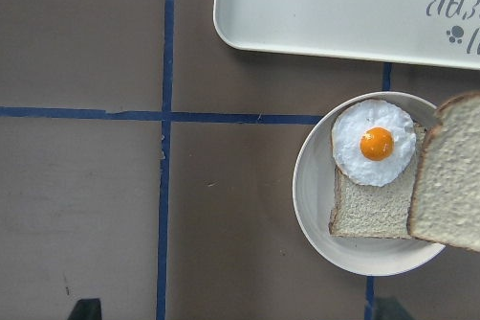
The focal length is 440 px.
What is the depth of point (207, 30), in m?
0.47
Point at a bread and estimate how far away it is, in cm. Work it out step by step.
Pixel: (456, 201)
Endpoints: (455, 98), (455, 245)
Size in pixels = 245 - 98 = 147 px
True size ≈ 11.4 cm
Depth = focal length × true size / size in pixels = 440 × 11.4 / 147 = 34.1 cm
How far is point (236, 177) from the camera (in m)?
0.48
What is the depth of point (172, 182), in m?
0.48
